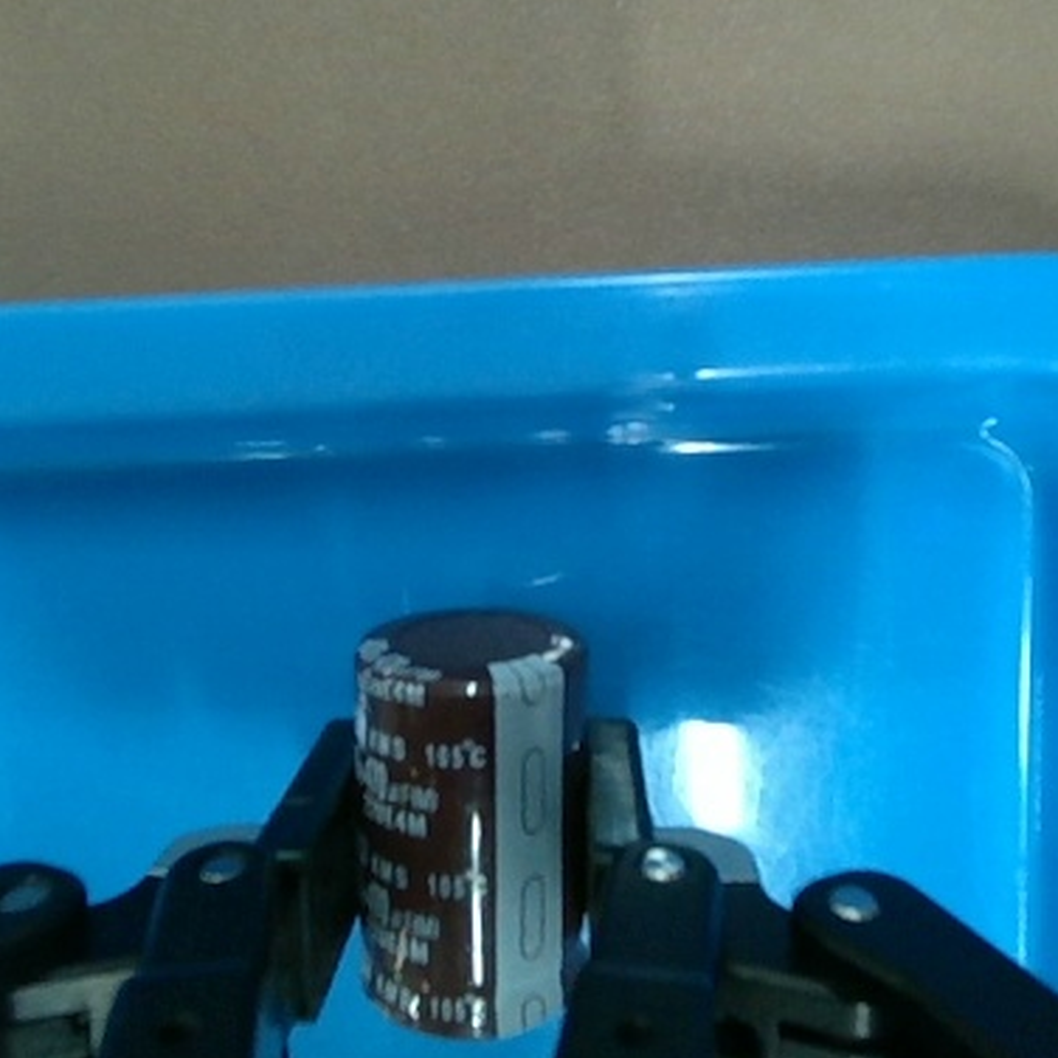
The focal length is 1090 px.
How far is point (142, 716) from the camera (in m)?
0.161
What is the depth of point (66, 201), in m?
0.153
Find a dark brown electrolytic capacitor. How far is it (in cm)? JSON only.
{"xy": [454, 823], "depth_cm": 12.6}
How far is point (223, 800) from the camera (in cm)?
16.2
